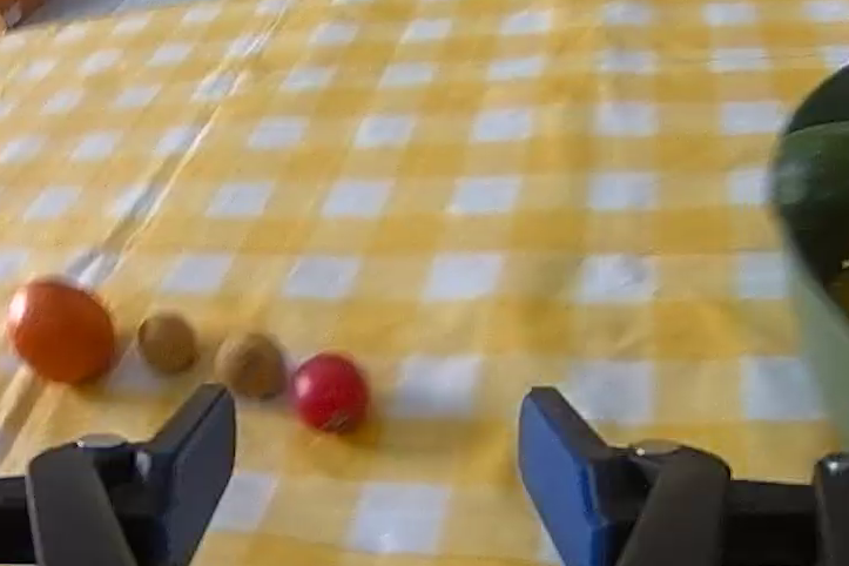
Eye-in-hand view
Input: Can the hand, opened 4 centimeters, get around the red fruit located at 329,388?
Output: yes
